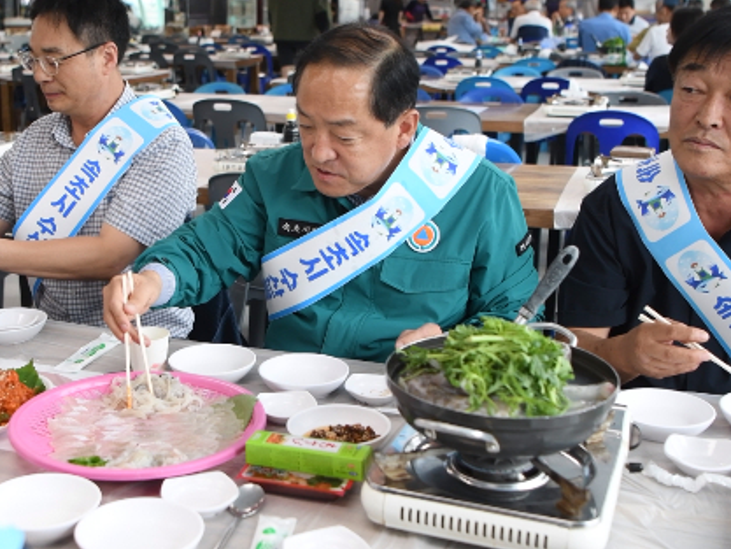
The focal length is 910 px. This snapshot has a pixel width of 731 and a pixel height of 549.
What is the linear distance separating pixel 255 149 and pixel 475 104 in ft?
9.04

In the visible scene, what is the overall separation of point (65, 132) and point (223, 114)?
337 centimetres

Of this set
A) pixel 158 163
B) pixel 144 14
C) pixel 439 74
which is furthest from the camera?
pixel 144 14

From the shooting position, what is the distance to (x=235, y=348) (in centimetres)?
205

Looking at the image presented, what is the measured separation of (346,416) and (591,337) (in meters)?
0.76

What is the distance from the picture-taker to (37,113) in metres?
9.42

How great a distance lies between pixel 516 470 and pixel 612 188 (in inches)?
46.8

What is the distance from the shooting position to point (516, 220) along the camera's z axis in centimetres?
231

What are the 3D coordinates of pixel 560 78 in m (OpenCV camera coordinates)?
(1.59, -1.62, 7.70)

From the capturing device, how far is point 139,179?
8.56 feet

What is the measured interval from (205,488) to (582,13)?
19.4m

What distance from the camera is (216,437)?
5.31ft

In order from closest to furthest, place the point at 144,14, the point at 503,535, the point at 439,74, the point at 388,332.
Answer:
the point at 503,535, the point at 388,332, the point at 439,74, the point at 144,14

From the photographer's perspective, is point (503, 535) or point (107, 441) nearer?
point (503, 535)

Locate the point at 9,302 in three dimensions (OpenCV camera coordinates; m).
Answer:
(-2.05, 0.16, 5.12)

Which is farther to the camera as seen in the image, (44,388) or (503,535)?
(44,388)

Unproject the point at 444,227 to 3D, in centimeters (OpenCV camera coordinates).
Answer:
(19, -11, 224)

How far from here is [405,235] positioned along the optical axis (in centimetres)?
219

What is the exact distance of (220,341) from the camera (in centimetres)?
298

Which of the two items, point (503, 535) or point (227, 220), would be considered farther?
point (227, 220)

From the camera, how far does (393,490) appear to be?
130 cm

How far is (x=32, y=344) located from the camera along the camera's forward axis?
2115 millimetres

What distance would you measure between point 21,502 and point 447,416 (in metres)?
0.66
